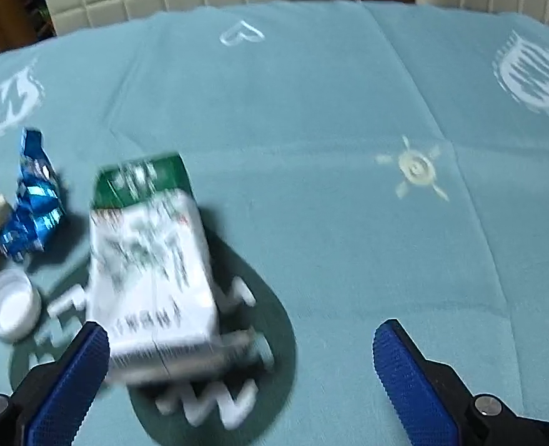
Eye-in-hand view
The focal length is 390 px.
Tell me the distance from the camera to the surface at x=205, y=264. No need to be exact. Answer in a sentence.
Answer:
That's 153 millimeters.
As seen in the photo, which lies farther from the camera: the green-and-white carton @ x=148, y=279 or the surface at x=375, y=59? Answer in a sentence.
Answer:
The surface at x=375, y=59 is the farther one.
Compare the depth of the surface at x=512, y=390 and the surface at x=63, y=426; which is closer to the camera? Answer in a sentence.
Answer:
I'd say the surface at x=63, y=426.
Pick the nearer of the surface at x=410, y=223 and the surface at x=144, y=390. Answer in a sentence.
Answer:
The surface at x=144, y=390 is the nearer one.
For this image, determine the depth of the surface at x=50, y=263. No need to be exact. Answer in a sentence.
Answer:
That's 200 millimeters.
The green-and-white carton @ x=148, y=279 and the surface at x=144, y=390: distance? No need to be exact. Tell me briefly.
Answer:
Roughly 55 millimeters.
